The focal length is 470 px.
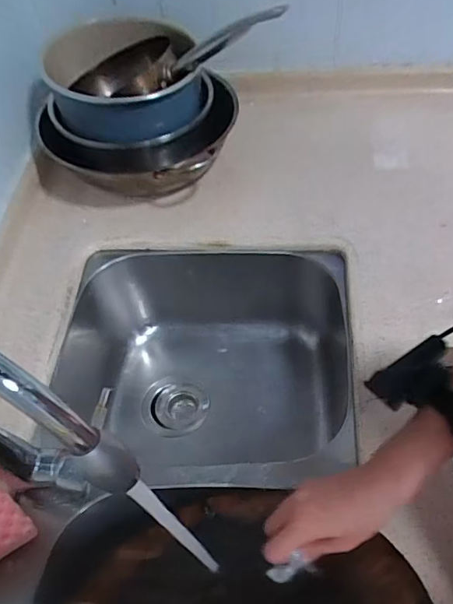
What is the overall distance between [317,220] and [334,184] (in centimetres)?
13.2

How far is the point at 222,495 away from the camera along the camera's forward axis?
498 millimetres

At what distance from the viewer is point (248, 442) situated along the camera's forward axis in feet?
2.357

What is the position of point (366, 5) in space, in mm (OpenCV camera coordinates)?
(298, -572, 1096)

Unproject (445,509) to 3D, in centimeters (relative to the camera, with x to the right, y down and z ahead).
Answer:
(23.2, 22.2, 43.8)

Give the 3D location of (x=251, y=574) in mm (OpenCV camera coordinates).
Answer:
(23, 262, 400)

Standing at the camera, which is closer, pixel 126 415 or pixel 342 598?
pixel 342 598

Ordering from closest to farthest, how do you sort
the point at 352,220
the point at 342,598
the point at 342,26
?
the point at 342,598 → the point at 352,220 → the point at 342,26

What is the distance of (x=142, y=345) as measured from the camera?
842 millimetres

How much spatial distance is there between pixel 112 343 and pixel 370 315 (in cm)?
44.0

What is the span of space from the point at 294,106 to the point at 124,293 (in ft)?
1.782

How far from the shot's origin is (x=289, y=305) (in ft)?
2.622

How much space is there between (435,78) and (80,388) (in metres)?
0.915

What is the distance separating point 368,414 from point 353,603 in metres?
0.226

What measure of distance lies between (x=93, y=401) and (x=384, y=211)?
22.58 inches

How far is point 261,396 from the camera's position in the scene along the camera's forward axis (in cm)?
77.6

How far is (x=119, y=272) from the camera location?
776 millimetres

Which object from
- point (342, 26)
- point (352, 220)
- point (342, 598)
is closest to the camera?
point (342, 598)

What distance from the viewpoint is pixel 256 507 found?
473 millimetres

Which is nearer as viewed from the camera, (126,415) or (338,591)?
(338,591)

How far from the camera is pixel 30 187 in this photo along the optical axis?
847 millimetres
